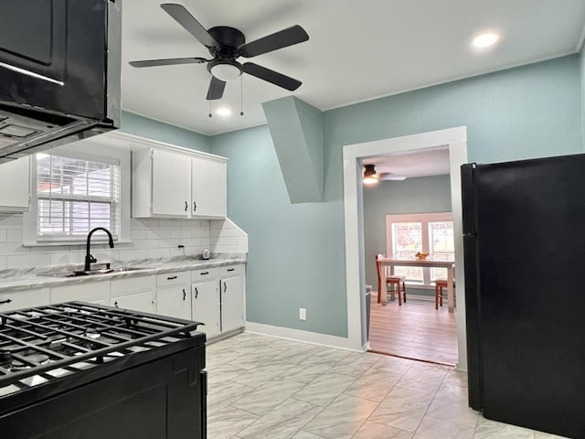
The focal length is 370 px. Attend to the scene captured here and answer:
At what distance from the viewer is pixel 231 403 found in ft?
8.88

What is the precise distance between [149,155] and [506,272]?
345cm

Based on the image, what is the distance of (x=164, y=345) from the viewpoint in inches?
38.9

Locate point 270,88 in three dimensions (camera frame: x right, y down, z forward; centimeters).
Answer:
(-21, -124, 346)

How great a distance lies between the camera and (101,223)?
3.79 m

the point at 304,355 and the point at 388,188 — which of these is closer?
the point at 304,355

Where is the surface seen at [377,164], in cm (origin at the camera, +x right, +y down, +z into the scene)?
(141, -91, 602)

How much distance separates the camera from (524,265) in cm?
232

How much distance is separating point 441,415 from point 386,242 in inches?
214

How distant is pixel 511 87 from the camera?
308 centimetres

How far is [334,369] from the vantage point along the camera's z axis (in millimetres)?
3346

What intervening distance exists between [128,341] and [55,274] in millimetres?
2852

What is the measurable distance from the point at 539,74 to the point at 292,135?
86.9 inches

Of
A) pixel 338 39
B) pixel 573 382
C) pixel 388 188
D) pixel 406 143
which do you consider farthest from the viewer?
pixel 388 188

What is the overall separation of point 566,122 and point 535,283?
57.2 inches

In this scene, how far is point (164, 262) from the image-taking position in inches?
170

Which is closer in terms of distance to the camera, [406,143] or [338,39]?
[338,39]

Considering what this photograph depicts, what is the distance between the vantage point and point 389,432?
2307 millimetres

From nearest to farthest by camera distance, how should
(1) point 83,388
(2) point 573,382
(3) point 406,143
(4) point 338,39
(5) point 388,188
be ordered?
(1) point 83,388
(2) point 573,382
(4) point 338,39
(3) point 406,143
(5) point 388,188

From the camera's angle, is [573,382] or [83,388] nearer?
[83,388]

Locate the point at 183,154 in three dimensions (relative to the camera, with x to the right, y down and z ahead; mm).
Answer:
(-1262, -755, 4227)

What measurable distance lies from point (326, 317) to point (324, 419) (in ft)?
5.12

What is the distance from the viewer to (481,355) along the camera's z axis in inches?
96.3
